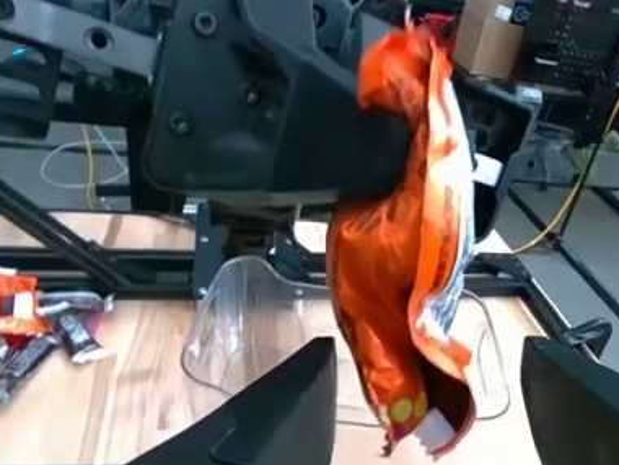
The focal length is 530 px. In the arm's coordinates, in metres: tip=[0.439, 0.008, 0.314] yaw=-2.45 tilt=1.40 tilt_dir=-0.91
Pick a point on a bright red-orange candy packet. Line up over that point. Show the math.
Bright red-orange candy packet: pixel (408, 253)
Going straight down, the gripper lands at: (440, 357)
Gap right in the picture ≈ -0.011 m
Gap up in the picture ≈ -0.001 m
Picture right, in the arm's axes = (cos(yaw), sin(yaw)) = (cos(-2.45), sin(-2.45)) = (-0.770, -0.638)
Picture up, in the arm's axes = (-sin(yaw), cos(yaw)) = (0.638, -0.770)
Move = gap right × picture right + gap up × picture up = -0.011 × (-0.770, -0.638) + (-0.001) × (0.638, -0.770) = (0.008, 0.008) m
New position = tip + move = (0.439, 0.008) + (0.008, 0.008) = (0.447, 0.016) m
Length of the move = √(0.008² + 0.008²) = 0.011 m
Lined up already (within 0.02 m)? 0.011 < 0.02, so yes
